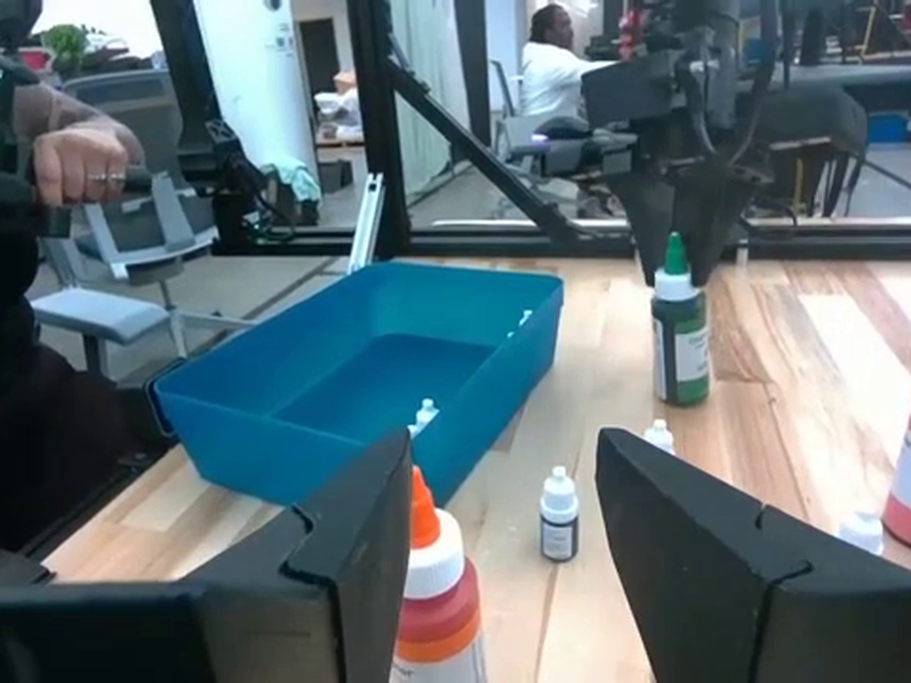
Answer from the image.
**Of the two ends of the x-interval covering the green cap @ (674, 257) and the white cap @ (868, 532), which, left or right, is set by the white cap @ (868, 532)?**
right

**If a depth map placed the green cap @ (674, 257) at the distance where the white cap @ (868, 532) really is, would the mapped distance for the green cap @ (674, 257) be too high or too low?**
too low

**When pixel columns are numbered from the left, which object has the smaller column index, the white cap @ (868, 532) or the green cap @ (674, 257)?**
the green cap

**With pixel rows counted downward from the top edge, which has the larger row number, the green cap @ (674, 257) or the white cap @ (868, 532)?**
the white cap

